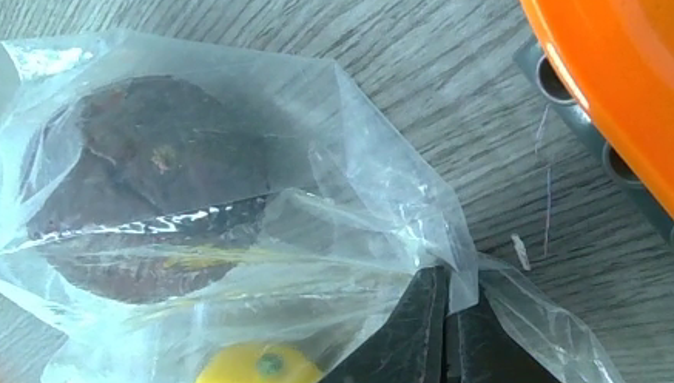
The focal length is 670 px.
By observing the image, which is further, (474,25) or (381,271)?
(381,271)

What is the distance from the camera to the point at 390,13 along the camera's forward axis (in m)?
0.127

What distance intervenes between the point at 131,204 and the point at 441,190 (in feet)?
0.248

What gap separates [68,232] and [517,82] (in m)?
0.115

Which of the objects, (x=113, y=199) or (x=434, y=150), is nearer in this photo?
(x=434, y=150)

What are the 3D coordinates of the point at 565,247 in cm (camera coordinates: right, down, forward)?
(4.4, 1.1, 12.4)

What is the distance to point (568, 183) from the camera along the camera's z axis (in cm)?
11.7

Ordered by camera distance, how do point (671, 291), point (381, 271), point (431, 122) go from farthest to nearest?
point (381, 271) > point (431, 122) > point (671, 291)

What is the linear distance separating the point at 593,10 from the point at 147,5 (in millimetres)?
132

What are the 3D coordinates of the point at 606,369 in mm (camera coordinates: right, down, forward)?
(55, 37, 129)

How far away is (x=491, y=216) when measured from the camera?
134 mm

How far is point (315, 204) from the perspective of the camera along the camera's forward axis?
0.525ft

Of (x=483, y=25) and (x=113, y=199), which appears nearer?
(x=483, y=25)

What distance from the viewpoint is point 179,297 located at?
0.176 meters

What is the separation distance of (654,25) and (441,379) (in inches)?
2.05

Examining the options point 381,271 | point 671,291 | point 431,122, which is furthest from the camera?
point 381,271

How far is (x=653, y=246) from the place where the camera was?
0.111m

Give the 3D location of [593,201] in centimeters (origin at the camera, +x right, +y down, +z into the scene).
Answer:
(4.7, 0.2, 11.5)

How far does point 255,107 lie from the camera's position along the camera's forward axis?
0.535 ft

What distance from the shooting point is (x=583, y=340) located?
0.129 meters

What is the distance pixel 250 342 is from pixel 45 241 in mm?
55

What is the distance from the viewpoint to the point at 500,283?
13.5 centimetres
